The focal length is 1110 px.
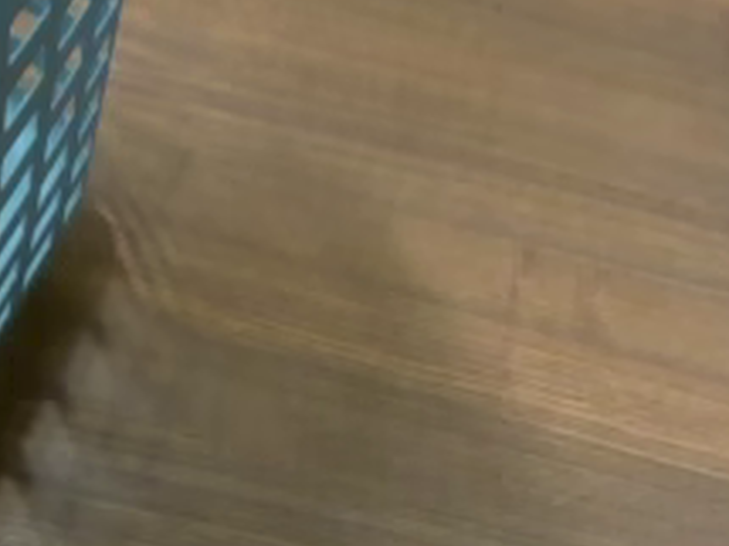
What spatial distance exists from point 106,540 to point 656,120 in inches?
15.33

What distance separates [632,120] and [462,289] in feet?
0.573

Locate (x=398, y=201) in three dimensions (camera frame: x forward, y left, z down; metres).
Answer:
(0.536, -0.015, -0.033)

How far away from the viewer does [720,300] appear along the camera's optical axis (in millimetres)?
543

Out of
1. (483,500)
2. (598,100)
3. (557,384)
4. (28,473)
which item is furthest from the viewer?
(598,100)

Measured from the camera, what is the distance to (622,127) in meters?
0.613

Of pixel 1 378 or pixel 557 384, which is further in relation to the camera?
pixel 557 384

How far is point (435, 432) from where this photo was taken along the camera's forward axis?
45.3cm

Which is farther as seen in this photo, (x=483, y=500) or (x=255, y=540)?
(x=483, y=500)

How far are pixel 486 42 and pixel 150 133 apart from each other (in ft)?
0.691

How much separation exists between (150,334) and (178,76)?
164 millimetres

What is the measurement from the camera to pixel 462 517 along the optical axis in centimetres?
42.9

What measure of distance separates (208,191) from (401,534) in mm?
188

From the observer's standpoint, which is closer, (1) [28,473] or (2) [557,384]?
(1) [28,473]

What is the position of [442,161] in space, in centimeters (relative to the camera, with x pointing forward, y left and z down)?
(56.4, -3.8, -5.5)

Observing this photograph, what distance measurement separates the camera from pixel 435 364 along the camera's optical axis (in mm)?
477

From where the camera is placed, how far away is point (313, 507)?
0.417 m

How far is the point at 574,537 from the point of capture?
0.436 metres

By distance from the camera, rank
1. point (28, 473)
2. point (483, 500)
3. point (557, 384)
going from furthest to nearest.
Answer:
point (557, 384), point (483, 500), point (28, 473)

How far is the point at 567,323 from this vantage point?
1.671 ft

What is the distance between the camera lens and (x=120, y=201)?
49.5cm

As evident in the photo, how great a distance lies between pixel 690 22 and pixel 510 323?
291mm

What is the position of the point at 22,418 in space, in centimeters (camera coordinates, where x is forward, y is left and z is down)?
(41.1, 13.1, 5.6)
